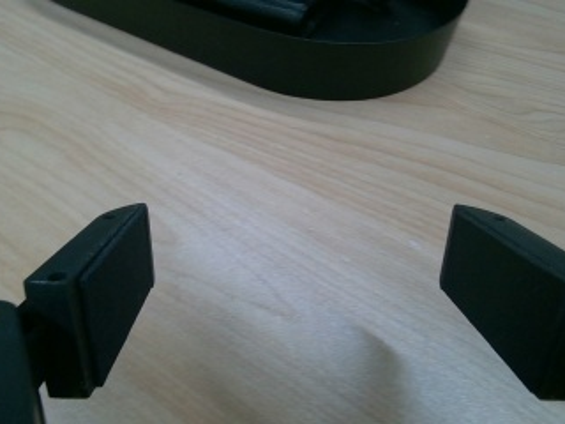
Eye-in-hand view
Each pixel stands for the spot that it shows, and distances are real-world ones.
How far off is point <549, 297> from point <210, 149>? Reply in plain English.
Estimated: 5.1 inches.

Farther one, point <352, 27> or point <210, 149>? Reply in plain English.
That would be point <352, 27>.

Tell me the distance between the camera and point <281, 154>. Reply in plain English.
It's about 6.5 inches away.

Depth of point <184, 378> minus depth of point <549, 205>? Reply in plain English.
Estimated -2.0 inches.

